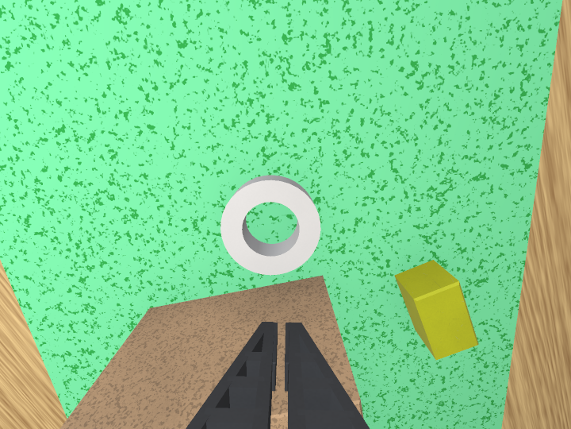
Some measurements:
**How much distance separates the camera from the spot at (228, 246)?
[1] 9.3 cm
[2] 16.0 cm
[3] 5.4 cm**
2

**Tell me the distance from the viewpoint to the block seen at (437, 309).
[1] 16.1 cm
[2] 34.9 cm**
1

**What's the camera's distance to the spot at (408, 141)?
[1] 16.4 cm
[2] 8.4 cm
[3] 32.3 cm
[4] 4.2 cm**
1

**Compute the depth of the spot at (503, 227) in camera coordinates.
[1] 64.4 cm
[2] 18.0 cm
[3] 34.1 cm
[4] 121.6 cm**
2

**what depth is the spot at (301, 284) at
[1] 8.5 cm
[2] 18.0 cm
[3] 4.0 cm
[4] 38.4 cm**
2

